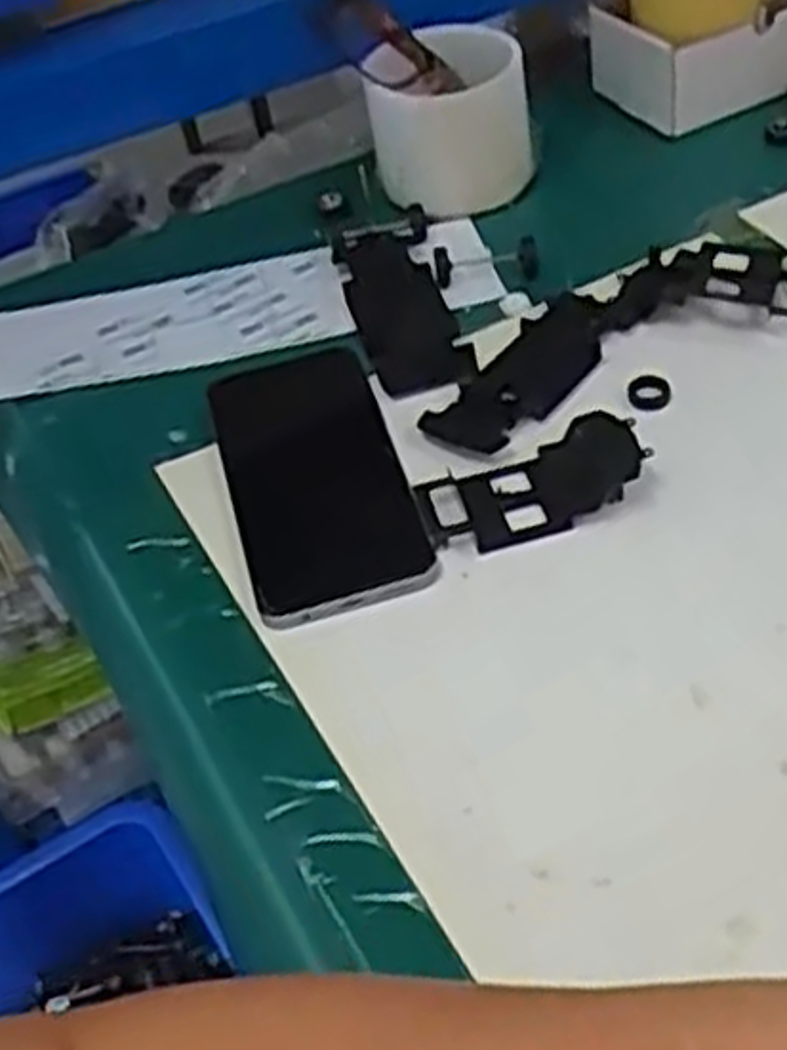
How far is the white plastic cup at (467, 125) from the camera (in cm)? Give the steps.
Endpoints: (448, 24), (448, 218)
True size ≈ 10.6 cm
Size in pixels = 218 − 24 = 194 px
Focal length ≈ 1290 px
Distance from the camera = focal length × true size / size in pixels = 1290 × 10.6 / 194 = 70.5 cm
